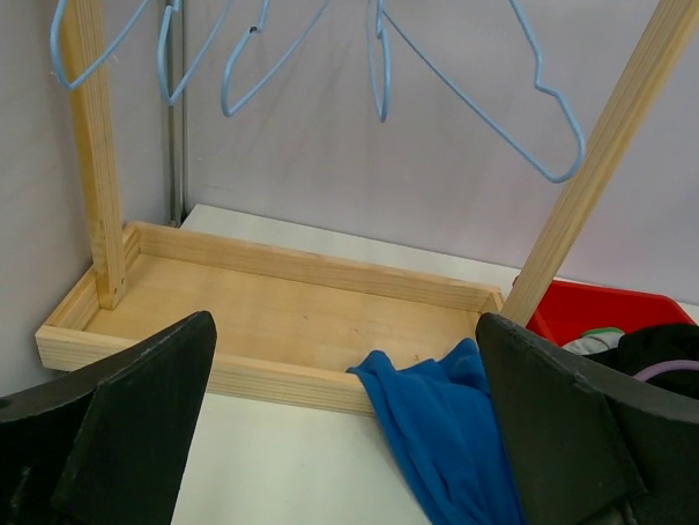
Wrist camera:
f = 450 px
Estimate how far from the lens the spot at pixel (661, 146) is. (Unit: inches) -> About 28.1 in.
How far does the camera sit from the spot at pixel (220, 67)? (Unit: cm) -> Close to 67.9 cm.
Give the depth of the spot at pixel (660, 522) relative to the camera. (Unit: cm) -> About 6.6 cm from the camera.
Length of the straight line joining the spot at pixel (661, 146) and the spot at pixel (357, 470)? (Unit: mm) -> It comes to 684 mm.
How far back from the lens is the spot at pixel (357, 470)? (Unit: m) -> 0.470 m or so.
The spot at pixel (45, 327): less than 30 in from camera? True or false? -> true
